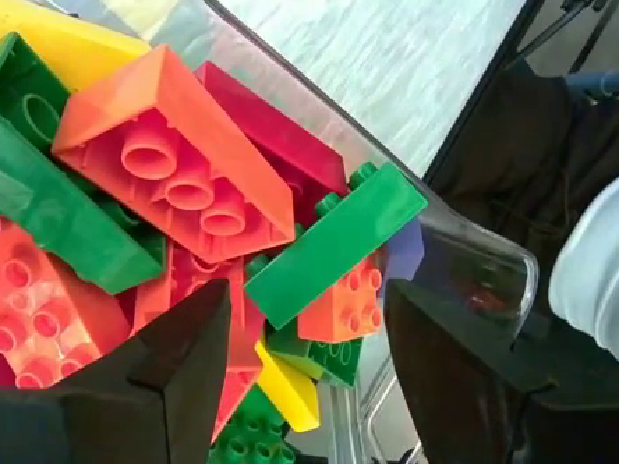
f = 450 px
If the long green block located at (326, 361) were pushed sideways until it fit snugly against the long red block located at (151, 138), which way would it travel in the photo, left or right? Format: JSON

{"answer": "left"}

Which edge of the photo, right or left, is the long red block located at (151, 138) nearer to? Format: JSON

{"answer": "left"}

